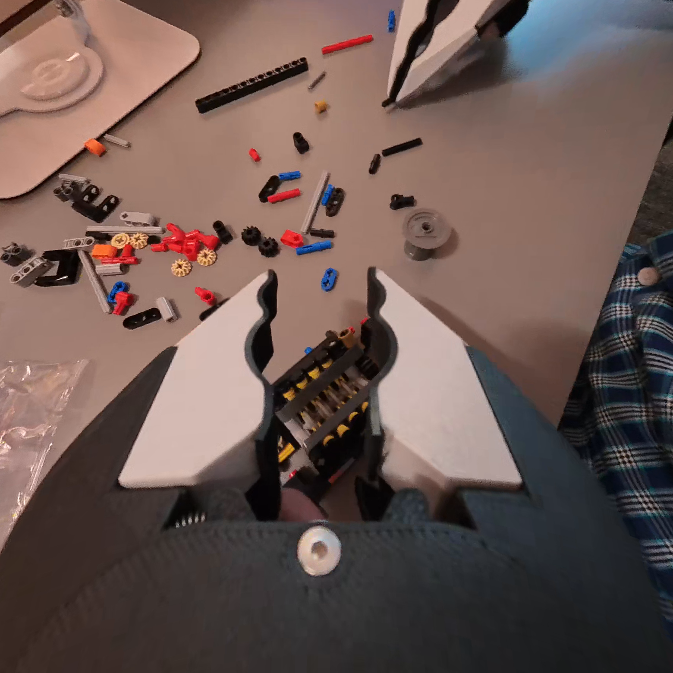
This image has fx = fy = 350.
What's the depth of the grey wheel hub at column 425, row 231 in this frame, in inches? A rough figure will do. 8 inches
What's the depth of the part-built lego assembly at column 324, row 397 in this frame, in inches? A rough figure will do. 7 inches
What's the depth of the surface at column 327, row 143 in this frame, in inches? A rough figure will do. 10 inches
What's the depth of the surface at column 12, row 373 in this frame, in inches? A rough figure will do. 8 inches
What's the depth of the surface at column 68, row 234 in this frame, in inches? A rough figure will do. 9 inches
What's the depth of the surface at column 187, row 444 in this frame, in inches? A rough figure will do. 3 inches
